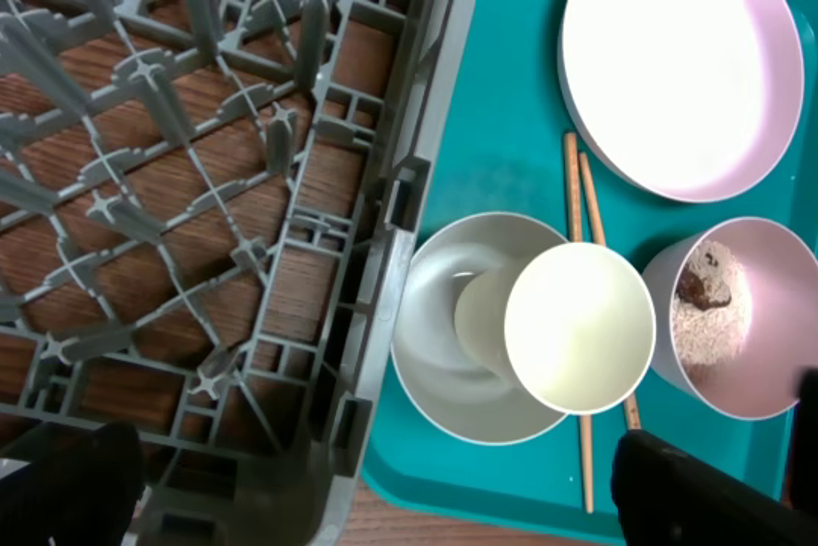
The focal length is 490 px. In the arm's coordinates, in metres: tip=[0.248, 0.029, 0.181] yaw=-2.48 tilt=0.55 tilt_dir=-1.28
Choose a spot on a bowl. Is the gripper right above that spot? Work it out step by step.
Bowl: pixel (683, 91)
Spot straight below the gripper: (306, 354)
Error right in the picture ≈ 0.255 m
Error up in the picture ≈ 0.178 m
Picture right, in the arm's axes = (cos(yaw), sin(yaw)) = (cos(-2.48), sin(-2.48)) = (-0.789, -0.614)
Picture up, in the arm's axes = (-sin(yaw), cos(yaw)) = (0.614, -0.789)
Move = error right * picture right + error up * picture up = 0.255 * (-0.789, -0.614) + 0.178 * (0.614, -0.789) = (-0.092, -0.297) m
New position = tip + move = (0.248, 0.029) + (-0.092, -0.297) = (0.156, -0.268) m
Length of the move = sqrt((-0.092)^2 + (-0.297)^2) = 0.311 m
Lined up (within 0.02 m)? 0.311 >= 0.02, so no
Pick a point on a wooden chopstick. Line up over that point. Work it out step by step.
Wooden chopstick: pixel (632, 417)
Spot straight below the gripper: (306, 354)
Error right in the picture ≈ 0.211 m
Error up in the picture ≈ -0.044 m
Picture right, in the arm's axes = (cos(yaw), sin(yaw)) = (cos(-2.48), sin(-2.48)) = (-0.789, -0.614)
Picture up, in the arm's axes = (-sin(yaw), cos(yaw)) = (0.614, -0.789)
Move = error right * picture right + error up * picture up = 0.211 * (-0.789, -0.614) + (-0.044) * (0.614, -0.789) = (-0.193, -0.095) m
New position = tip + move = (0.248, 0.029) + (-0.193, -0.095) = (0.055, -0.066) m
Length of the move = sqrt((-0.193)^2 + (-0.095)^2) = 0.215 m
Lined up before the move (within 0.02 m)? 0.215 >= 0.02, so no
